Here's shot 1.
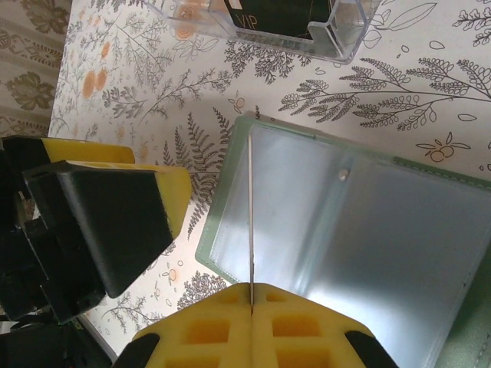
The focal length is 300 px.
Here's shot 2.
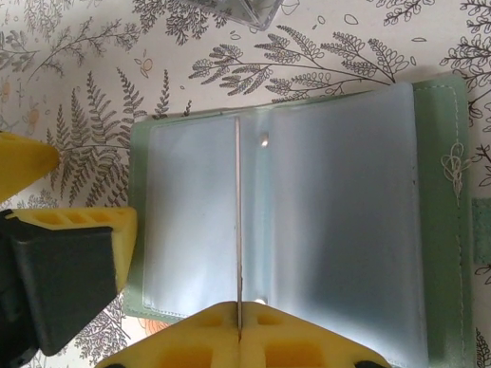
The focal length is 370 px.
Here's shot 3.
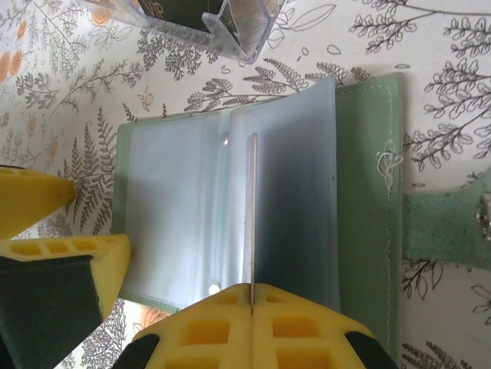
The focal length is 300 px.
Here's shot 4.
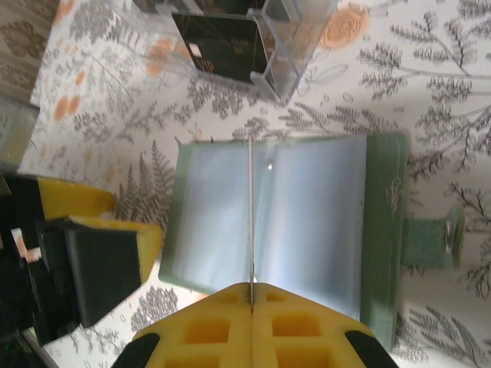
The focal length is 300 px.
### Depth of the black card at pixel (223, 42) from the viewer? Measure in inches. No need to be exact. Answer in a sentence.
Relative to the camera, the black card at pixel (223, 42) sits at a depth of 8 inches.

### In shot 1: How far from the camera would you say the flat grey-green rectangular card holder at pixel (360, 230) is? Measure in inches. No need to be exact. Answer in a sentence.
The camera's distance to the flat grey-green rectangular card holder at pixel (360, 230) comes out to 6 inches.

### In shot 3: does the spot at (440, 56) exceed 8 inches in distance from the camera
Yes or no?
no

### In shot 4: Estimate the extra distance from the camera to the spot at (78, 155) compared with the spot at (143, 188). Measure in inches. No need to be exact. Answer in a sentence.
Along the viewing axis, the spot at (78, 155) lies beyond the spot at (143, 188) by 4 inches.

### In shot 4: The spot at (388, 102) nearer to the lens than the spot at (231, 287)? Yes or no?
no

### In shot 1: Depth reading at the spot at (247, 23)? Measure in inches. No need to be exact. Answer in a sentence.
The distance between the lens and the spot at (247, 23) is 8 inches.

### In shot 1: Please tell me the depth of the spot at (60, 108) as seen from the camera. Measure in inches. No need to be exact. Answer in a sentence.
Seen from the camera, the spot at (60, 108) lies at a depth of 19 inches.

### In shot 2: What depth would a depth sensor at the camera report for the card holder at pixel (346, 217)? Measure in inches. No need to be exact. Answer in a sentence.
The image puts the card holder at pixel (346, 217) at a depth of 6 inches.

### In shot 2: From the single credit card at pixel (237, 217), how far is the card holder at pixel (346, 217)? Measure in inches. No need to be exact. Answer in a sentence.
Going straight from the single credit card at pixel (237, 217) to the card holder at pixel (346, 217) covers 2 inches.

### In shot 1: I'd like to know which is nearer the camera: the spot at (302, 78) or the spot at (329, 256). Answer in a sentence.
Looking at the spot at (302, 78) and the spot at (329, 256), what sits nearer the lens is the spot at (329, 256).

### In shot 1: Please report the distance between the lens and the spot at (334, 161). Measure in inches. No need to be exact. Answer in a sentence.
The z-distance from the camera to the spot at (334, 161) is 6 inches.

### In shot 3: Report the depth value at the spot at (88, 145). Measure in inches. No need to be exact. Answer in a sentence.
Along the camera's viewing axis, the spot at (88, 145) is 9 inches out.

